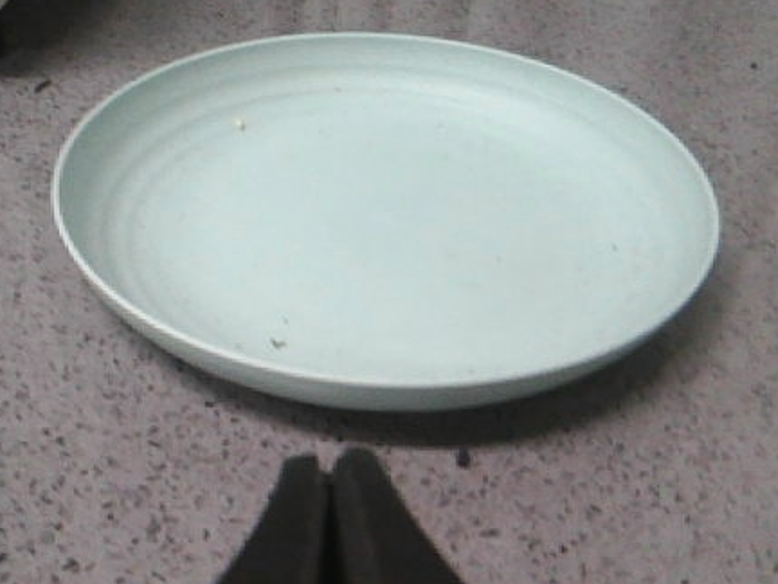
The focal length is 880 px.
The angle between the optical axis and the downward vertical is 52 degrees.
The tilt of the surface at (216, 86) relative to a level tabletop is 60 degrees.
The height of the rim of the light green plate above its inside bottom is 0.9 inches.
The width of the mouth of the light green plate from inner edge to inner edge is 7.7 inches.
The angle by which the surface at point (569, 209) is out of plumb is 87 degrees.
